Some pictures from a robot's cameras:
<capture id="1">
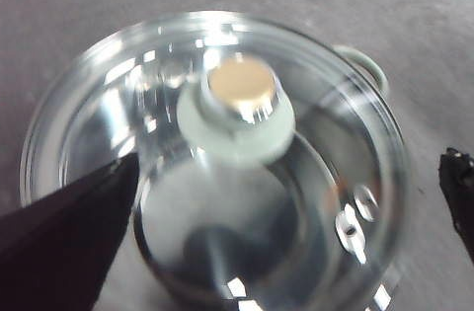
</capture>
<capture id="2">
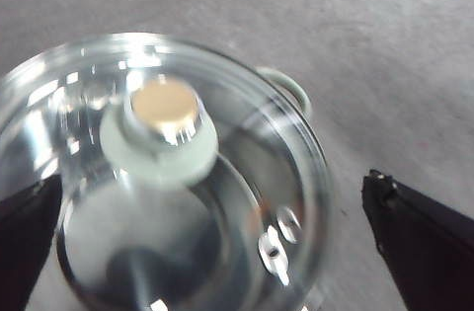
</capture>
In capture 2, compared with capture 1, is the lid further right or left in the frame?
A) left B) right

A) left

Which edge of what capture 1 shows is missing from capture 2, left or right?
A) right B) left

B) left

